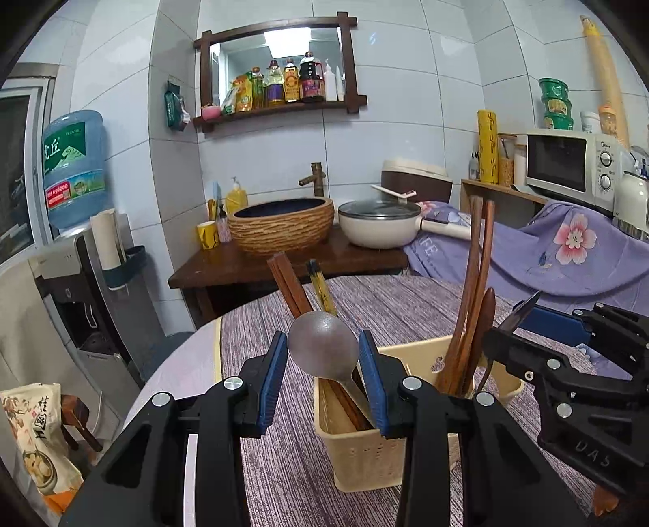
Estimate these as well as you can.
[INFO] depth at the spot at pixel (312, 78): 77.7cm
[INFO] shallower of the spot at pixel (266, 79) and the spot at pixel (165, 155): The spot at pixel (165, 155)
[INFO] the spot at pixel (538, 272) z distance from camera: 52.7cm
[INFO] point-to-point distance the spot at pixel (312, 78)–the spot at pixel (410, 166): 54.0cm
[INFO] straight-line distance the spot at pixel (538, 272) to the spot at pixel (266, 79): 123.1cm
